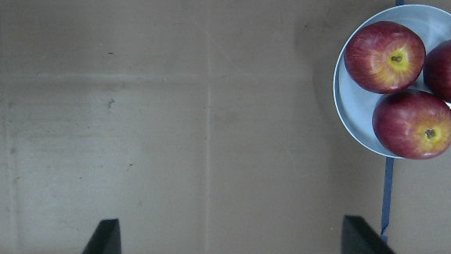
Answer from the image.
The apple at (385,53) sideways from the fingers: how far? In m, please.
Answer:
right 0.176 m
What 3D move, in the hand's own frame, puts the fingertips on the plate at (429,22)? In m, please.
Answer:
right 0.257 m, up 0.117 m, forward 0.289 m
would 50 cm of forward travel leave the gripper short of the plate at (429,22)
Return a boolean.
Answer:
false
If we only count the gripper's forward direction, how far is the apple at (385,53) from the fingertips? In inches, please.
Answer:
around 8.9 in
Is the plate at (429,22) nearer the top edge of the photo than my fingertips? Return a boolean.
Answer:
true
